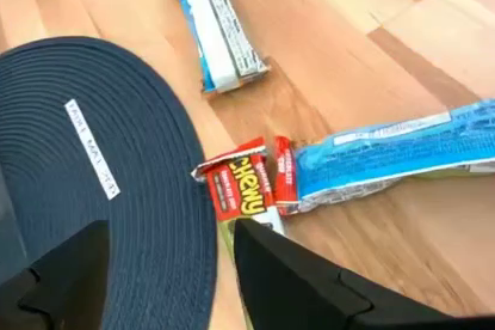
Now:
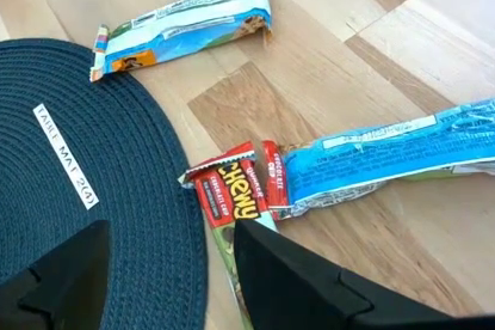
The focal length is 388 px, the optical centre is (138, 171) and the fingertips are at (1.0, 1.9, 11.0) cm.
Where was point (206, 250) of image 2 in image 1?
[216, 242]
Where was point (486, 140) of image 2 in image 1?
out of view
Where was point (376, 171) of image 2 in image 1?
[383, 169]
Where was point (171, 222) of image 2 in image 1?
[184, 214]
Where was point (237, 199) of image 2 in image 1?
[246, 193]
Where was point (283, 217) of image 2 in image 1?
[290, 212]
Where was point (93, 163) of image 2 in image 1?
[117, 155]
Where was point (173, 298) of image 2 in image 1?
[183, 286]
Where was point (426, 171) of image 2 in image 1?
[436, 170]
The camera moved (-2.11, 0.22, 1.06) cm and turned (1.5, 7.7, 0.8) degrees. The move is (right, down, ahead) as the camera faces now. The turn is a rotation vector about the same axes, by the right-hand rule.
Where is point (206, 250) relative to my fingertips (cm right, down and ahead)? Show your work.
In image 1: (216, 242)
Lens distortion: small
Without the rotation = (216, 242) rotated by (-1.5, -7.7, -0.8) degrees = (164, 250)
Parallax in x = 164 - 206 = -42 px
Pixels from centre = 164 - 138 = 26 px
Depth = (focal length * move right - pixels from centre * move ahead) / parallax = (388 * (-2.11) - 26 * 1.06) / (-42) = (-818.68 - 27.56) / (-42) = -846.24 / (-42) = 20.1 cm
Right of the camera = (x - centre x) * depth / focal length = (206 - 138) * 20.1 / 388 = 3.5 cm
Down from the camera = (y - centre y) * depth / focal length = (250 - 171) * 20.1 / 388 = 4.1 cm
Offset = (right, down, depth) - fingertips = (3.5, 4.1, 20.1) - (1.0, 1.9, 11.0) = (2.5, 2.2, 9.1) cm
Between the fingers? no
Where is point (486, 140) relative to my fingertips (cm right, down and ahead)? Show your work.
In image 1: out of view, so can't triangulate
Estimated depth ~ 15.2 cm
Right of the camera ~ 13.8 cm
Down from the camera ~ -1.2 cm
Offset = (right, down, depth) - fingertips = (13.8, -1.2, 15.2) - (1.0, 1.9, 11.0) = (12.8, -3.1, 4.2) cm
Between the fingers? no
